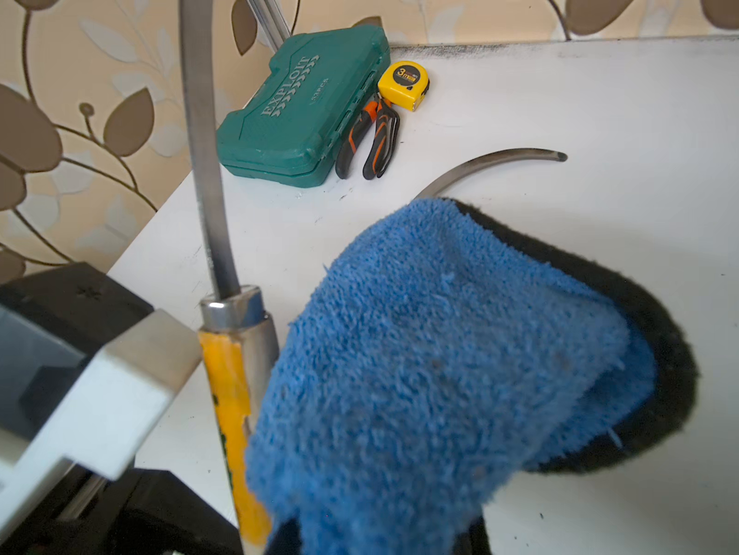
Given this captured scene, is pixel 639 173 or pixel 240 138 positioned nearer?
pixel 639 173

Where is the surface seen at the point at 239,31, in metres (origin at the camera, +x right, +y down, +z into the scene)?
(-0.247, -0.432, 0.562)

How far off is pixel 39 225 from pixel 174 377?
562 mm

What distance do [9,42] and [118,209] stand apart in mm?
217

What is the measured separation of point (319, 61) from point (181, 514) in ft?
1.579

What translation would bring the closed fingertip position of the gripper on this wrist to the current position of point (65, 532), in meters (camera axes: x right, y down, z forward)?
(-0.095, 0.029, 0.001)

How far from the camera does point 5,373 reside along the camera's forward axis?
6.7 cm

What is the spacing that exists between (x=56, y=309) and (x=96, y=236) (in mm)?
561

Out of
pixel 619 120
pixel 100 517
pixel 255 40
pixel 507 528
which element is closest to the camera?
pixel 100 517

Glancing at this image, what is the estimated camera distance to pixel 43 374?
2.67 inches

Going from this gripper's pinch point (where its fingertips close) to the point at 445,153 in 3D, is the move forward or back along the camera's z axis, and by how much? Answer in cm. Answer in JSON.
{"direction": "forward", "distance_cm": 26.5}

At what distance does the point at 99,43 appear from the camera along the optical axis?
415 mm

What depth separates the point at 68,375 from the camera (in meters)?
0.069

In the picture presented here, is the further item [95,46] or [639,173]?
[95,46]

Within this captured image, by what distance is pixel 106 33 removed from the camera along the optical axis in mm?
417

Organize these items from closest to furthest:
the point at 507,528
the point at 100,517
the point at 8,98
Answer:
the point at 100,517, the point at 507,528, the point at 8,98

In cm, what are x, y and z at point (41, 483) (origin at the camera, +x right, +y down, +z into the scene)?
(-7.8, 4.5, 7.0)

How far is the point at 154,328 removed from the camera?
83mm

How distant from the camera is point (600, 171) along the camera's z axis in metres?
0.297

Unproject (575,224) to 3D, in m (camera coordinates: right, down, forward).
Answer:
(0.177, -0.043, 0.281)

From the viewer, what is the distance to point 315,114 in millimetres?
369

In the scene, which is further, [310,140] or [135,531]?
[310,140]

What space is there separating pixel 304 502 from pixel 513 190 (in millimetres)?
315

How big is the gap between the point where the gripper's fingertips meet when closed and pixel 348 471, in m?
0.029

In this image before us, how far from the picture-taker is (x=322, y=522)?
65mm

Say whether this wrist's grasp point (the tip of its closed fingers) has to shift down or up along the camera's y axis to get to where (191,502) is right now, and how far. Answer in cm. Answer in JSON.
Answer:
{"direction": "down", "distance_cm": 3.7}

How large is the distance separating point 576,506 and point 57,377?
0.856 feet
